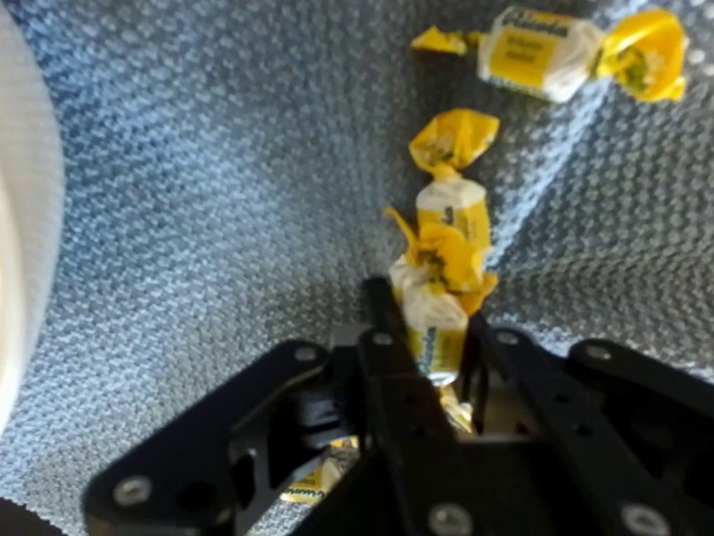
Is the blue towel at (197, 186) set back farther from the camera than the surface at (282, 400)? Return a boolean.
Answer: true
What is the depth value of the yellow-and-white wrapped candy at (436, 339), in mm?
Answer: It's 135 millimetres away.
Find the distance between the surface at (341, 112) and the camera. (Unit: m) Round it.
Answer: The camera is 0.14 metres from the surface at (341, 112).
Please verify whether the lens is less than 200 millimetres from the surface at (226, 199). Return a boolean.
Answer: true
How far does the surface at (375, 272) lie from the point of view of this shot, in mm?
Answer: 162 millimetres, roughly.
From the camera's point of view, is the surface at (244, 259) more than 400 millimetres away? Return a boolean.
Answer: false
